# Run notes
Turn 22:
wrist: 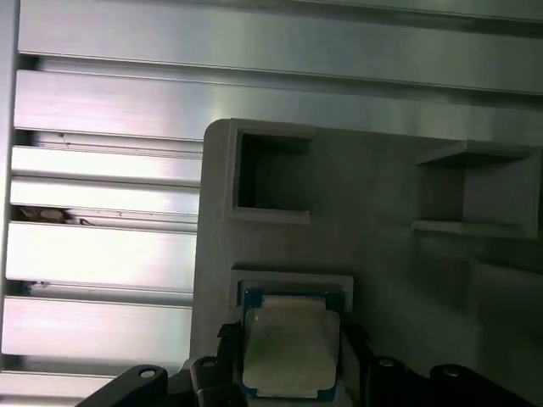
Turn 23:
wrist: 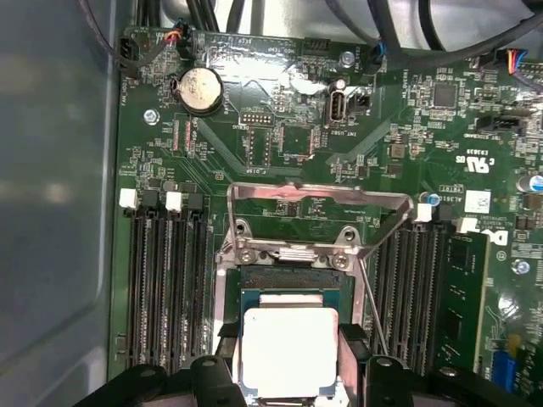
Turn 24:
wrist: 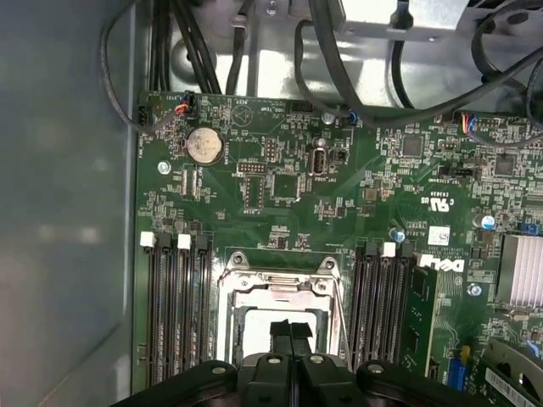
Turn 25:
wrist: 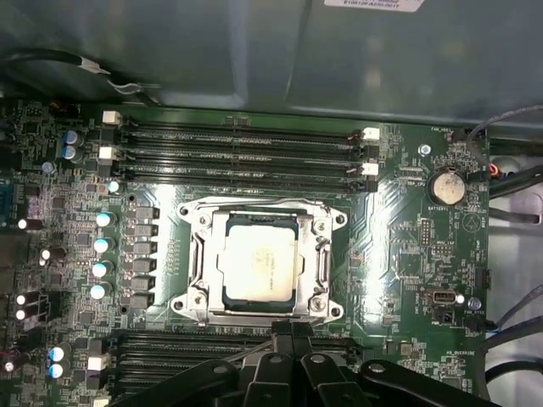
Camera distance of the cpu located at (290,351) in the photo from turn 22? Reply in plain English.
The depth of the cpu located at (290,351) in the photo from turn 22 is 14.6 centimetres.
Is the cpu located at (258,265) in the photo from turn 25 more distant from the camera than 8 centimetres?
Yep
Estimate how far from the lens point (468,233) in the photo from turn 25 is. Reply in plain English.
Point (468,233) in the photo from turn 25 sits 21.2 centimetres from the camera.
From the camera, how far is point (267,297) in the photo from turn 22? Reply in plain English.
The range from the camera to point (267,297) in the photo from turn 22 is 14.8 centimetres.
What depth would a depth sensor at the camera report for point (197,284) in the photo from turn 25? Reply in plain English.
Point (197,284) in the photo from turn 25 appears at a camera distance of 19.8 centimetres.
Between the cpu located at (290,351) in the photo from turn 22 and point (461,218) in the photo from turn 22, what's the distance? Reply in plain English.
The cpu located at (290,351) in the photo from turn 22 and point (461,218) in the photo from turn 22 sit about 11.0 centimetres from each other.
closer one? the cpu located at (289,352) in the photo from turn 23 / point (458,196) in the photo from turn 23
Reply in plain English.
When the cpu located at (289,352) in the photo from turn 23 and point (458,196) in the photo from turn 23 are compared by distance to the camera, the closer is the cpu located at (289,352) in the photo from turn 23.
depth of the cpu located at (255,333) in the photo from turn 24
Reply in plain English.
The camera is separated from the cpu located at (255,333) in the photo from turn 24 by 20.2 centimetres.
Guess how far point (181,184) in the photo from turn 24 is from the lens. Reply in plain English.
The estimated depth of point (181,184) in the photo from turn 24 from the camera is 20.1 centimetres.
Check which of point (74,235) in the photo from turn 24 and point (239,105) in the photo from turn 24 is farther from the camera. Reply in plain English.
Measured from the camera, the farther of point (74,235) in the photo from turn 24 and point (239,105) in the photo from turn 24 is point (239,105) in the photo from turn 24.
